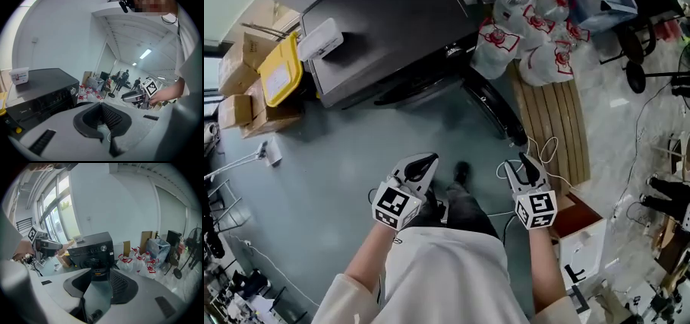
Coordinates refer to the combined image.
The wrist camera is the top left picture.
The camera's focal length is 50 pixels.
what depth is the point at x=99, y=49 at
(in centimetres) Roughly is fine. It's roughly 170 cm from the lens.
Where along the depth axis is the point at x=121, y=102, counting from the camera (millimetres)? Depth: 2365 mm.
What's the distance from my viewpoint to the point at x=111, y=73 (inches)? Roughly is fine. It's about 235 in away.
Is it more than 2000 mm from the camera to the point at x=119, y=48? yes
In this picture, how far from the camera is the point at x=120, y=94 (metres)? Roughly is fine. 3.22 m.
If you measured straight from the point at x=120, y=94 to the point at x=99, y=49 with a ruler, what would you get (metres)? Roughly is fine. My estimate is 3.07 m.
